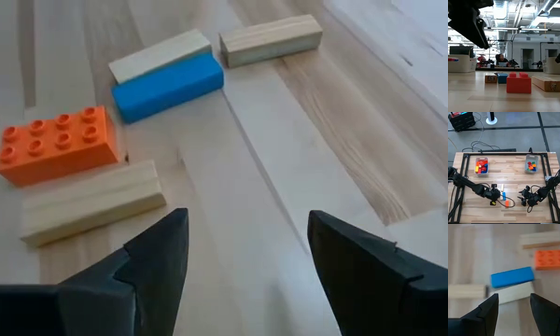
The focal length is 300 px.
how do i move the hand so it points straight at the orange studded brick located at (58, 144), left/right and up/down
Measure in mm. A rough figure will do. 105 mm to the left, 9 mm up.
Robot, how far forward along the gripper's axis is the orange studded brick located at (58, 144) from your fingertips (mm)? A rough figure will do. 70 mm.
